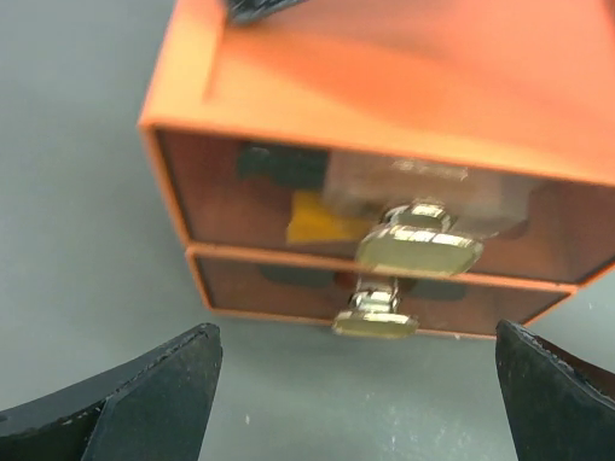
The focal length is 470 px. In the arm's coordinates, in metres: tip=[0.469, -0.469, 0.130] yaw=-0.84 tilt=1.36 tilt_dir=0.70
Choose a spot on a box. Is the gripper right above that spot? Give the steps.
Box: at (442, 80)
Where the gripper would land: (331, 405)
Error right in the picture ≈ 0.021 m
Error up in the picture ≈ 0.067 m
Picture right, in the arm's axes = (cos(yaw), sin(yaw)) = (cos(-0.84), sin(-0.84)) = (0.667, -0.745)
Picture up, in the arm's axes = (-sin(yaw), cos(yaw)) = (0.745, 0.667)
Move = error right * picture right + error up * picture up = 0.021 * (0.667, -0.745) + 0.067 * (0.745, 0.667) = (0.064, 0.029) m
Target = tip + move = (0.469, -0.469) + (0.064, 0.029) = (0.533, -0.440) m
Distance to move = sqrt(0.064^2 + 0.029^2) = 0.070 m
Lined up (within 0.02 m)? 0.070 >= 0.02, so no
